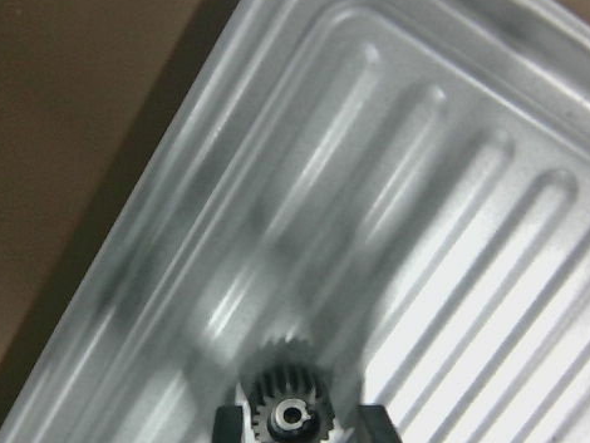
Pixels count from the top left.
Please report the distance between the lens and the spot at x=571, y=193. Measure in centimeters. 15.1 cm
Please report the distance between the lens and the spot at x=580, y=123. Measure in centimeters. 14.7 cm
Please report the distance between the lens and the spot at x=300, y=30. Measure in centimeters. 13.6 cm
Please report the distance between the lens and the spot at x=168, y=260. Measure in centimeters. 14.5 cm
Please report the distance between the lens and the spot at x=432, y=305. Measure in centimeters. 15.4 cm
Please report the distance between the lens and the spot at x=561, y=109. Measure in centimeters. 14.6 cm
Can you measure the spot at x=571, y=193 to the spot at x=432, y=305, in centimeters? 4.4 cm
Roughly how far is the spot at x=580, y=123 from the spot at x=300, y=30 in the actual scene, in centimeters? 7.2 cm
